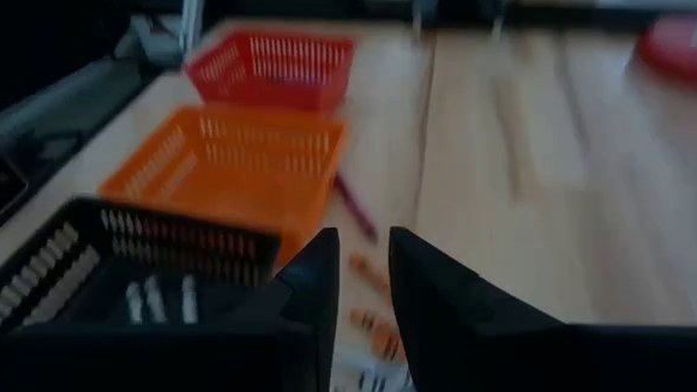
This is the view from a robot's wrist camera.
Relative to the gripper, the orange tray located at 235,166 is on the left.
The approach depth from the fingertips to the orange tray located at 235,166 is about 23.7 centimeters.
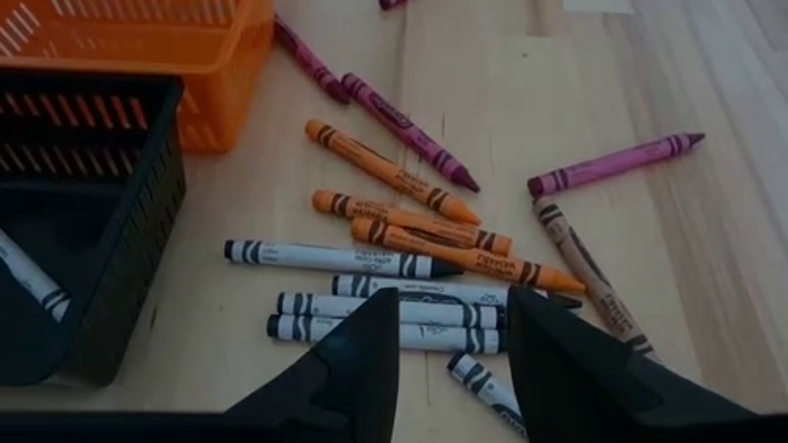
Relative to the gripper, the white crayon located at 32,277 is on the left.
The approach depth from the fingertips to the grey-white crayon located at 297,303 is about 6.6 centimeters.
